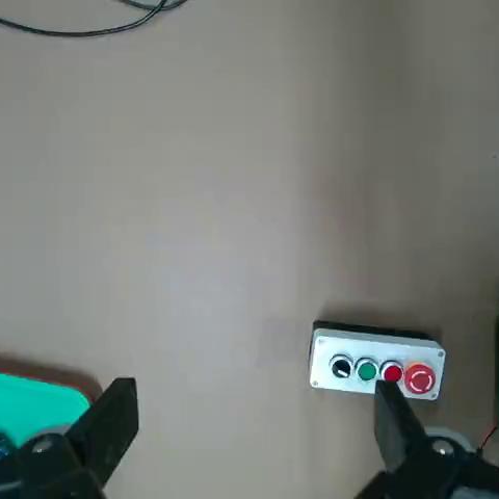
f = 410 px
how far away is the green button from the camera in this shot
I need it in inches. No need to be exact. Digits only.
20
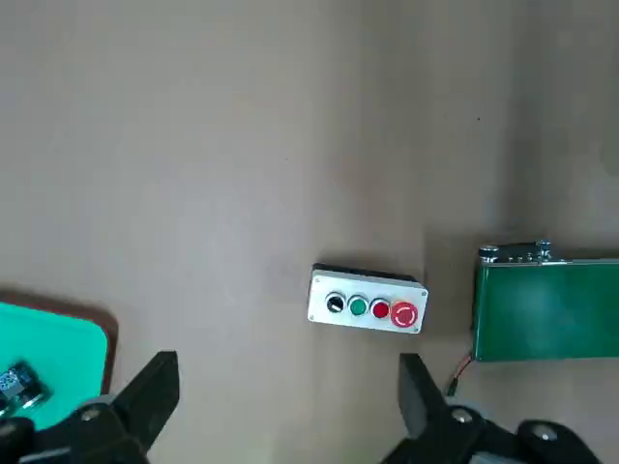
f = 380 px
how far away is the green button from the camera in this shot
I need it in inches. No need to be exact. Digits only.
21
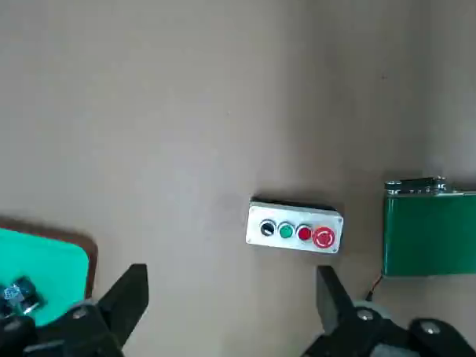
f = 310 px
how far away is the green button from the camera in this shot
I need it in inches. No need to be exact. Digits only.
21
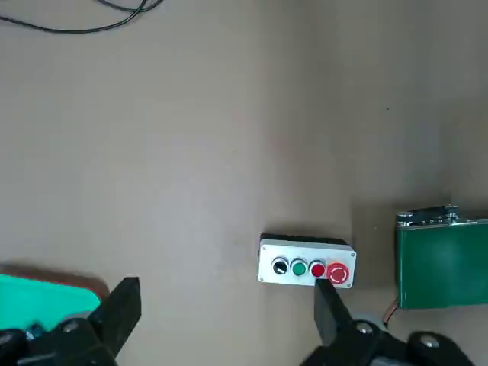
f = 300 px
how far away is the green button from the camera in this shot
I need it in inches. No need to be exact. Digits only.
20
